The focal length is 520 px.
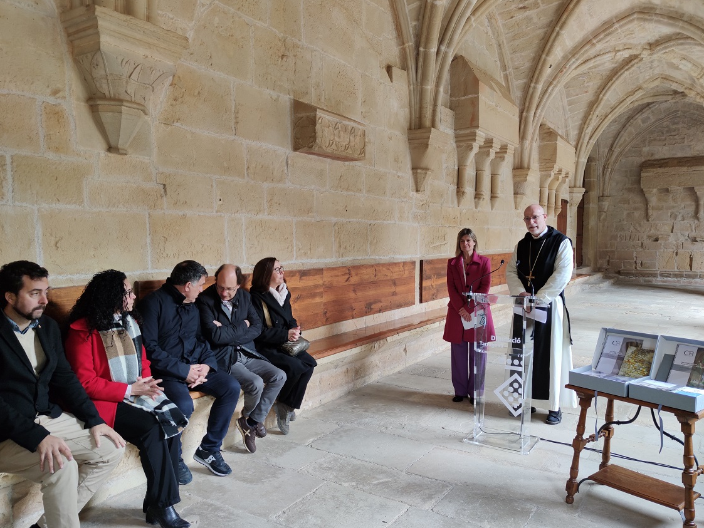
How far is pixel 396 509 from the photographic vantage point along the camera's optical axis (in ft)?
7.79

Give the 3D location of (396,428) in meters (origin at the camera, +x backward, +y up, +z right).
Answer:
(-3.42, -1.08, 0.29)

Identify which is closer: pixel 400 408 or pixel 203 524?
pixel 203 524

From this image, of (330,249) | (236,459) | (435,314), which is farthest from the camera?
(435,314)

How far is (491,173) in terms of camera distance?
7320mm

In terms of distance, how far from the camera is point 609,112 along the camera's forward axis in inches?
425

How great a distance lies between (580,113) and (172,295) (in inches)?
389

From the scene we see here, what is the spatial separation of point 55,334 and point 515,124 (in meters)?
6.57

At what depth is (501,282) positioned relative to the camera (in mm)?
8197

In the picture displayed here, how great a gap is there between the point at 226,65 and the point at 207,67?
0.56 ft

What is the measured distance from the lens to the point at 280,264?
373 cm

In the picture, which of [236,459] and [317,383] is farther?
[317,383]

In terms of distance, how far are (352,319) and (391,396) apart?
36.9 inches

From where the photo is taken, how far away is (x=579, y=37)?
7.45 meters

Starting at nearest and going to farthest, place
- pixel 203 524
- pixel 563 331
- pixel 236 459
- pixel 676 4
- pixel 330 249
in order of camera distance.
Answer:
pixel 203 524
pixel 236 459
pixel 563 331
pixel 330 249
pixel 676 4

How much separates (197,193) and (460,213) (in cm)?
408

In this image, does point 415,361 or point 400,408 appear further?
point 415,361

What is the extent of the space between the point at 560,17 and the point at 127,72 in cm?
603

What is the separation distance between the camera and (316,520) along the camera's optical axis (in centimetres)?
228

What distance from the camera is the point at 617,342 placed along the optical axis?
2459 mm

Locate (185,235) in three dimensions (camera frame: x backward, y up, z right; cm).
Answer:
(-323, 17, -102)

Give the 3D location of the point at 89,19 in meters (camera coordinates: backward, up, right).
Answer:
(-2.49, 1.15, -1.23)

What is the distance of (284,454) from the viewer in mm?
2989
